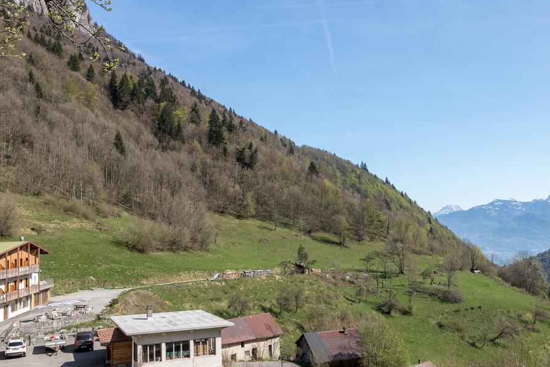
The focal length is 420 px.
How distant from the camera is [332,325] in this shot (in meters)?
52.9

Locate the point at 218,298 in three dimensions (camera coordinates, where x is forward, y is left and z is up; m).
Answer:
(54.47, 7.55, -15.30)

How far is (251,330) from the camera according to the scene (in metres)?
44.6

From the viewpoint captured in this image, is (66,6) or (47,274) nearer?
(66,6)

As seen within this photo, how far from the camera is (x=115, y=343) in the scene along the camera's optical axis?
24618 mm

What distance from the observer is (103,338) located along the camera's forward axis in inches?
1102

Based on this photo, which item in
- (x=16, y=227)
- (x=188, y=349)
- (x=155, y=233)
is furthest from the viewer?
(x=155, y=233)

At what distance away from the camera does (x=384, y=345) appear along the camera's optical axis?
126 ft

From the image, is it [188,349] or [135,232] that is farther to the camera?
[135,232]

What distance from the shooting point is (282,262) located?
258ft

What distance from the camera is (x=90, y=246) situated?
6346 centimetres

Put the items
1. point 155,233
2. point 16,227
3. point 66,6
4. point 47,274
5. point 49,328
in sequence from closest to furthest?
1. point 66,6
2. point 49,328
3. point 47,274
4. point 16,227
5. point 155,233

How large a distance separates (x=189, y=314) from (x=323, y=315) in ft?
97.3

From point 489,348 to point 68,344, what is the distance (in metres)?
51.8

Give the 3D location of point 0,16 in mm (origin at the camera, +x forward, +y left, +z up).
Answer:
(7260, 4849, 2939)

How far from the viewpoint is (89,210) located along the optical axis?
78153 millimetres

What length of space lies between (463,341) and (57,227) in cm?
6396

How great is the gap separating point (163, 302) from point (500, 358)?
39337 millimetres

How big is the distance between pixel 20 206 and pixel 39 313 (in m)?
37.0

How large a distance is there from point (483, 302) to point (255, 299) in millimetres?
42327

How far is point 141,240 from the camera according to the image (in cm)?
6839

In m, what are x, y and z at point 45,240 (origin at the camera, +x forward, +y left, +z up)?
(60.90, 34.54, -8.56)
